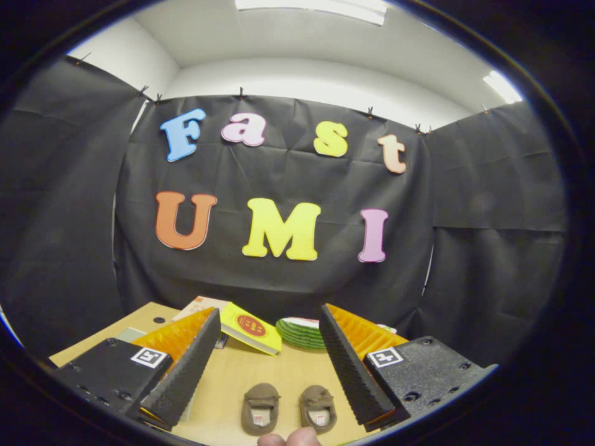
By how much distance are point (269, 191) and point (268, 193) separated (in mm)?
12

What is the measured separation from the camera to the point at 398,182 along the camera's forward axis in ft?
3.460

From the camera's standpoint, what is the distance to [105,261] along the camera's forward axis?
702 mm

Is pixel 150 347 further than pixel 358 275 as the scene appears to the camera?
No

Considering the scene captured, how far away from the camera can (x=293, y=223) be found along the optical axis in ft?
3.108

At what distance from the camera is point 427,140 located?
1.124 meters

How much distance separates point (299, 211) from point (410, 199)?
0.676m

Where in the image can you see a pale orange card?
(201, 305)

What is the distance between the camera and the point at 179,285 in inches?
32.93

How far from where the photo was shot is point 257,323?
680 millimetres

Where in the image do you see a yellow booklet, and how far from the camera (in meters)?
(250, 327), 0.618 meters

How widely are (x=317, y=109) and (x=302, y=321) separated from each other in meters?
1.230

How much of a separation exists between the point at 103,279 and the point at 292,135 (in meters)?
1.373

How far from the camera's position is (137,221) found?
0.816m

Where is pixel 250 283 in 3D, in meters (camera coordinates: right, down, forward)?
(-0.215, 0.322, 0.885)

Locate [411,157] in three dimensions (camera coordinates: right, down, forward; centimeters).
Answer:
(74.3, -48.0, 109.8)

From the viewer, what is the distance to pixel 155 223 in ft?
2.784

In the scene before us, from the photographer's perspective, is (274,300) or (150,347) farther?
(274,300)

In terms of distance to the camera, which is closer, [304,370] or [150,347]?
[150,347]
